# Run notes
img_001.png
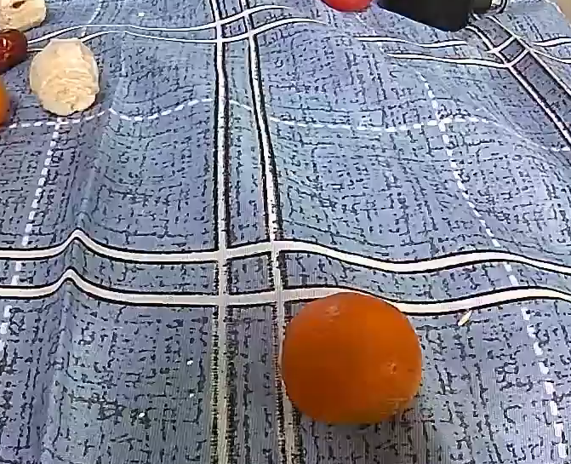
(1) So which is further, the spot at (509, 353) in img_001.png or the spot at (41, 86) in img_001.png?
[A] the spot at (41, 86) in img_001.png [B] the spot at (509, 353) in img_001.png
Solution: [A]
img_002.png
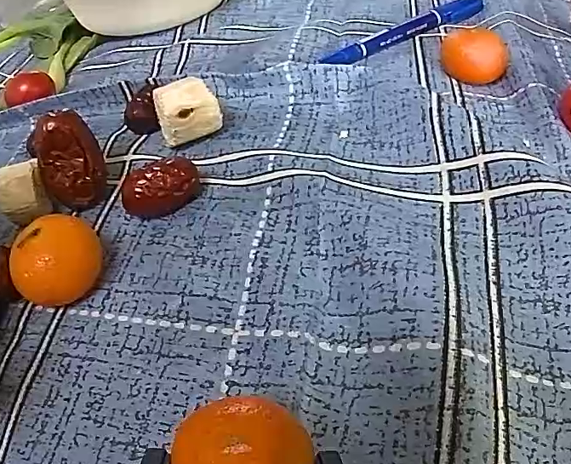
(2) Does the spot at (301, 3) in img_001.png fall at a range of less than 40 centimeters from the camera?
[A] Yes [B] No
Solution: [A]
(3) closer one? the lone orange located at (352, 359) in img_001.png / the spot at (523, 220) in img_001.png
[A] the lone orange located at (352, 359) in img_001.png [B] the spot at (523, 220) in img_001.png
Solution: [A]
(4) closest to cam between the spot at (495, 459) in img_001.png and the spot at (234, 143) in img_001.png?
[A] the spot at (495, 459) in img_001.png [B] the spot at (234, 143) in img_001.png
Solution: [A]
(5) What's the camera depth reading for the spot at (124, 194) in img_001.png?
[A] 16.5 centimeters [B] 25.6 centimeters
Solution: [A]
